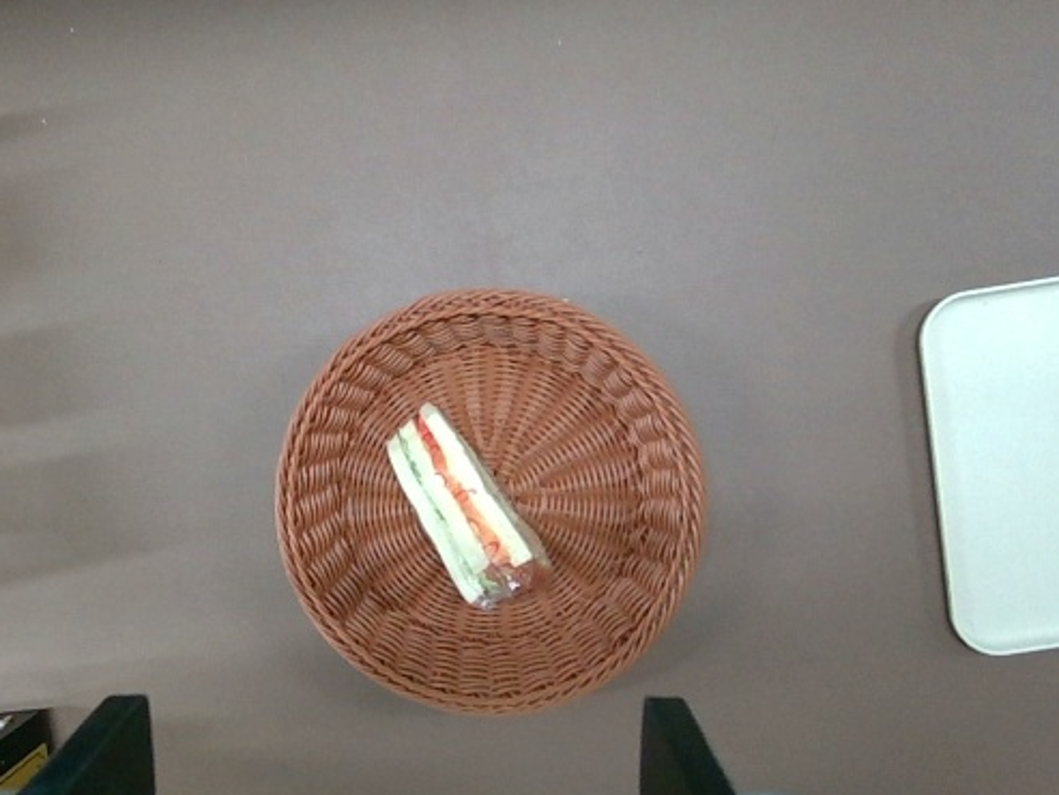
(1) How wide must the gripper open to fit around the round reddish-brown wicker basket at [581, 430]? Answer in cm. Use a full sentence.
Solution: The width of the round reddish-brown wicker basket at [581, 430] is 28.7cm.
